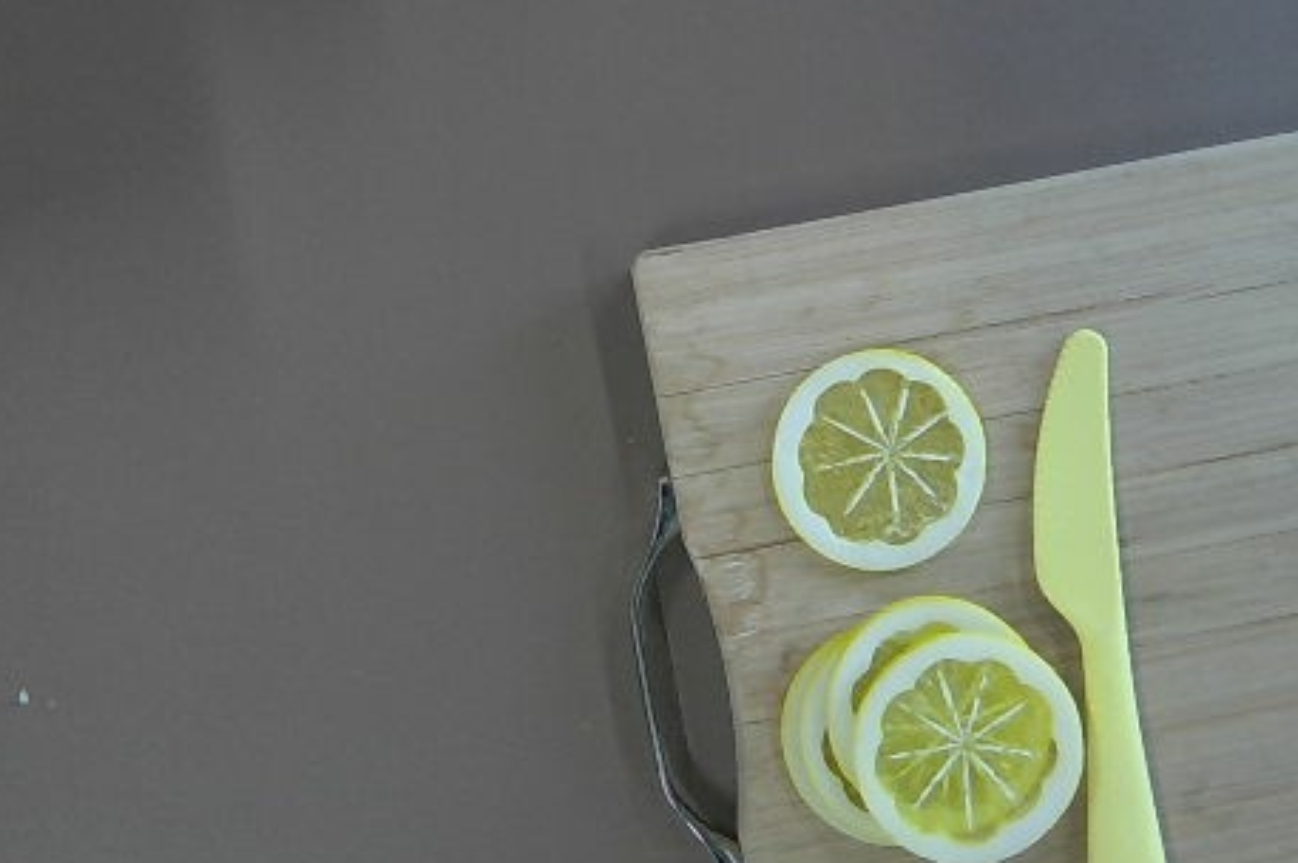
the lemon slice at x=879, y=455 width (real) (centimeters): 6
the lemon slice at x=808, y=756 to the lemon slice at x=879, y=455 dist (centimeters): 8
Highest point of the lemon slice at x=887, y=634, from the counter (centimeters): 3
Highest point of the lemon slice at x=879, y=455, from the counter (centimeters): 2
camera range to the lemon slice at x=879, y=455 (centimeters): 36
